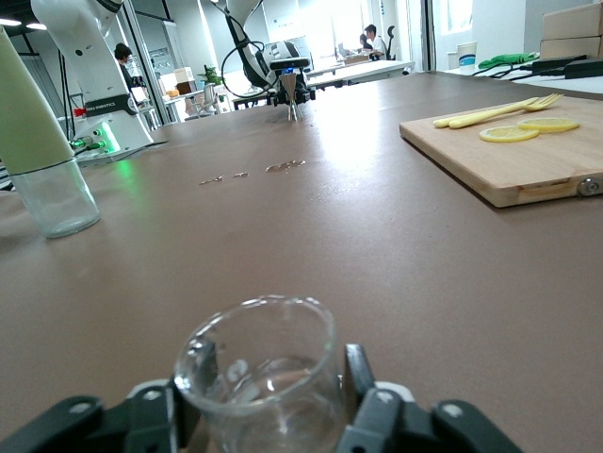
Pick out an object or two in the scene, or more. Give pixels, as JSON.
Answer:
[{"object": "small clear glass beaker", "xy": [259, 378]}]

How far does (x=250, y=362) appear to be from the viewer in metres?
0.152

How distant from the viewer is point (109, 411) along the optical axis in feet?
0.365

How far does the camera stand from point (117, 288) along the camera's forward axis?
0.958ft

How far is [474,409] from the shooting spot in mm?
106

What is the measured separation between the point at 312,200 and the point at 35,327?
261mm

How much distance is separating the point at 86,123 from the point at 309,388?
104.1cm

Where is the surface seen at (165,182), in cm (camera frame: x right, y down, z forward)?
(-22.8, -7.5, 60.0)

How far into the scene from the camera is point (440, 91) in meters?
0.944

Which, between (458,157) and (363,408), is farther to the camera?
(458,157)

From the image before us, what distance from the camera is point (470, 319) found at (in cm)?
18.6

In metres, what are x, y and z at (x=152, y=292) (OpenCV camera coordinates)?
(-0.115, 0.049, 0.276)

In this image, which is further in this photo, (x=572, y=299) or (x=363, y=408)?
(x=572, y=299)

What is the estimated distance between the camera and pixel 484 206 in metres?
0.299

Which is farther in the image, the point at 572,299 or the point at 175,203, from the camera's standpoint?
the point at 175,203

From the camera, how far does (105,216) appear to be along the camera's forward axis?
486 mm

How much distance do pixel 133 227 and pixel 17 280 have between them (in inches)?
4.70

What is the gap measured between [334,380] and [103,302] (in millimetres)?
208
